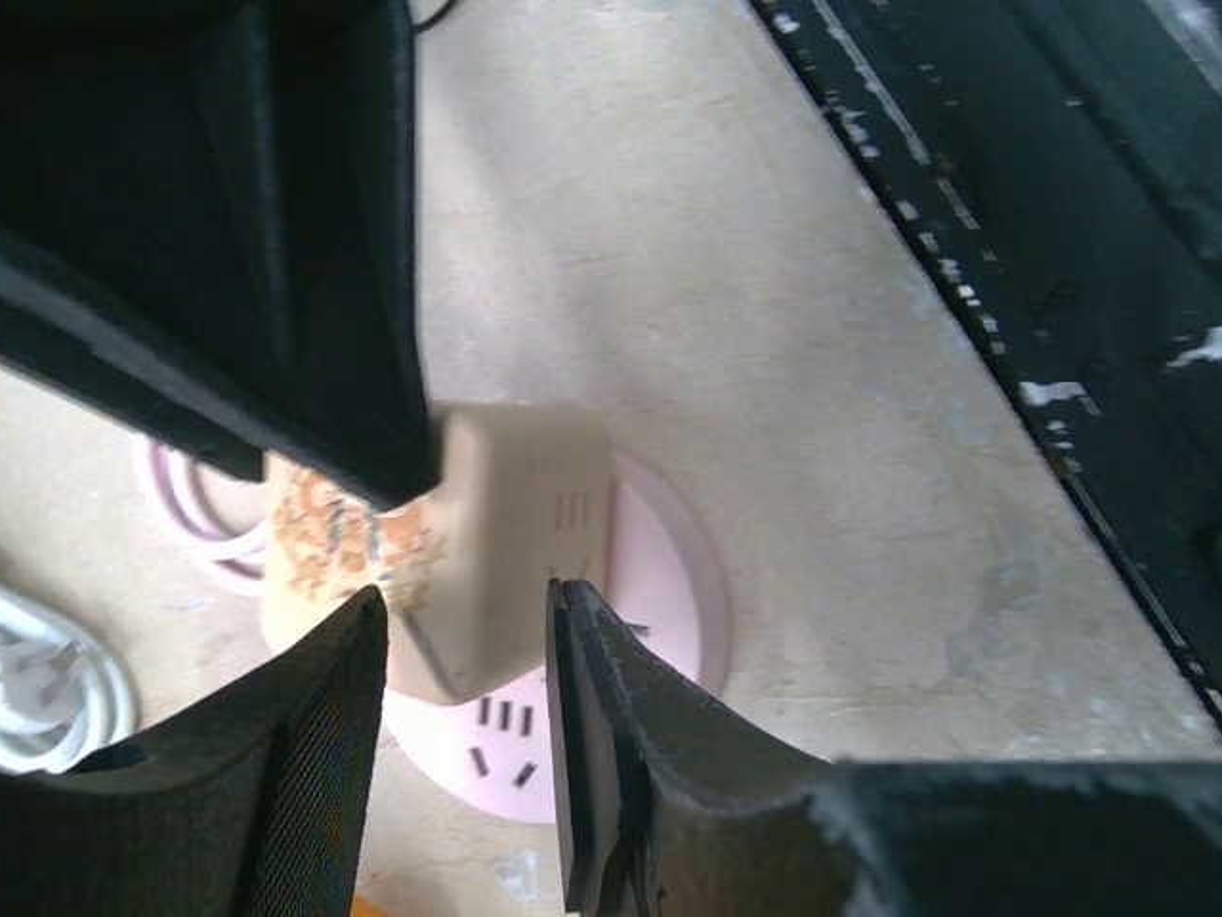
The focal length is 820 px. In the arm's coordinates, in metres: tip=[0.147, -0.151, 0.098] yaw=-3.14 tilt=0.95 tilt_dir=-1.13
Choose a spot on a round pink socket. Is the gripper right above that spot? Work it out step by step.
Round pink socket: pixel (478, 744)
Going straight down, the gripper lands at: (485, 598)
Gap right in the image ~ -0.037 m
Gap up in the image ~ -0.051 m
Image right, in the arm's axes = (cos(yaw), sin(yaw)) = (cos(-3.14), sin(-3.14)) = (-1.000, -0.002)
Image up, in the arm's axes = (-sin(yaw), cos(yaw)) = (0.002, -1.000)
Move = gap right * image right + gap up * image up = -0.037 * (-1.000, -0.002) + (-0.051) * (0.002, -1.000) = (0.037, 0.051) m
Target = tip + move = (0.147, -0.151) + (0.037, 0.051) = (0.184, -0.100) m
Length of the move = sqrt(0.037**2 + 0.051**2) = 0.063 m
Lined up (within 0.02 m)? 0.063 >= 0.02, so no
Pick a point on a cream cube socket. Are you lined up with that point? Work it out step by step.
Cream cube socket: pixel (461, 554)
Going straight down, the gripper lands at: (485, 598)
Gap right in the image ~ -0.004 m
Gap up in the image ~ 0.008 m
Image right, in the arm's axes = (cos(yaw), sin(yaw)) = (cos(-3.14), sin(-3.14)) = (-1.000, -0.002)
Image up, in the arm's axes = (-sin(yaw), cos(yaw)) = (0.002, -1.000)
Move = gap right * image right + gap up * image up = -0.004 * (-1.000, -0.002) + 0.008 * (0.002, -1.000) = (0.004, -0.008) m
Target = tip + move = (0.147, -0.151) + (0.004, -0.008) = (0.151, -0.159) m
Length of the move = sqrt(0.004**2 + (-0.008)**2) = 0.009 m
Lined up (within 0.02 m)? 0.009 < 0.02, so yes
